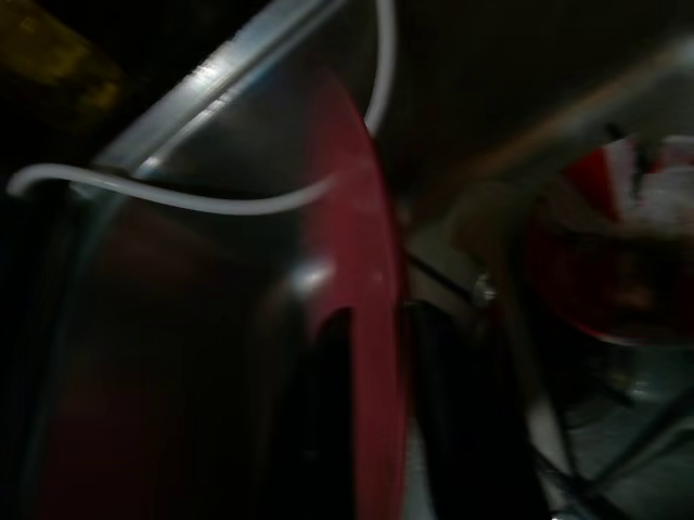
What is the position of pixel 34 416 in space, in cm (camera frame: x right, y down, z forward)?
(-18.4, 10.0, 25.8)

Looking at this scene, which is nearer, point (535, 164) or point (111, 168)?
point (111, 168)

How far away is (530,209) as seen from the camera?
0.338 m

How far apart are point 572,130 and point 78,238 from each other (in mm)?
404

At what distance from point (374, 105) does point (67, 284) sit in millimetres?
250

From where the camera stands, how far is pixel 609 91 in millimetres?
357

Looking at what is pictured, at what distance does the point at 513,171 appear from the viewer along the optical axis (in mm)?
377

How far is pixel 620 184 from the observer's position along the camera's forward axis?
0.301m

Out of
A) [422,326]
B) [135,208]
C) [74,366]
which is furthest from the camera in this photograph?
[135,208]

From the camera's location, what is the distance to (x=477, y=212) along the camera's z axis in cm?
34.3

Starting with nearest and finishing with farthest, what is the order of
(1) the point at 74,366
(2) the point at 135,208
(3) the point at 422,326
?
(3) the point at 422,326 → (1) the point at 74,366 → (2) the point at 135,208

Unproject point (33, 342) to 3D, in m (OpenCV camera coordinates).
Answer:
(-0.199, 0.060, 0.278)

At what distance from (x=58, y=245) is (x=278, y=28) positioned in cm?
22.2

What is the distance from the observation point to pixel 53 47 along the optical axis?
31.5 centimetres

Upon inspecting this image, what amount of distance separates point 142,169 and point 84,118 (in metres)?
0.070

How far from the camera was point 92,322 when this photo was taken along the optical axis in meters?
0.305

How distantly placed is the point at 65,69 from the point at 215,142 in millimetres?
125

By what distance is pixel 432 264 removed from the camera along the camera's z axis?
1.226ft

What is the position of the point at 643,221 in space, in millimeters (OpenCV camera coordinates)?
(204, -19, 295)

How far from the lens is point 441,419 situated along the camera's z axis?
0.072 metres

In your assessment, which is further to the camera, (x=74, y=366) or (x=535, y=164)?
(x=535, y=164)

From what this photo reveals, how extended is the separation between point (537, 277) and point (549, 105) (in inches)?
6.17
